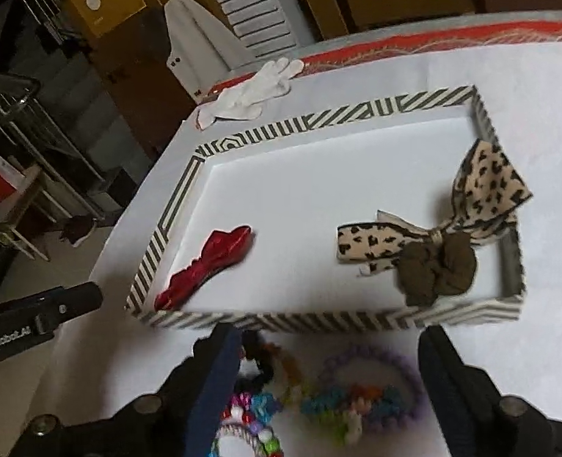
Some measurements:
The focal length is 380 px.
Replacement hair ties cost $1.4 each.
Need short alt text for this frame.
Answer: Robot gripper over hair accessories and box
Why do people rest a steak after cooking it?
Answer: Resting helps the meat hold on to its juices when it's cut.
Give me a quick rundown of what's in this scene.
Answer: A shallow white box sits on a table with a white covering, holding a shiny red item and some fabric hair accessories. Colorful beaded bands and other small loops lie in front of it, between dark gripper parts. A pair of white gloves or similar lies behind the box, with chairs and other furniture in the background.
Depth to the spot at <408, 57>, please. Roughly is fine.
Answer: 46 centimeters
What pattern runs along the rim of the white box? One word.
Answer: Stripes
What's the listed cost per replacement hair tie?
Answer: Each replacement hair tie costs $1.4.
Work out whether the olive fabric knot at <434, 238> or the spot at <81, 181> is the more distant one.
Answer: the spot at <81, 181>
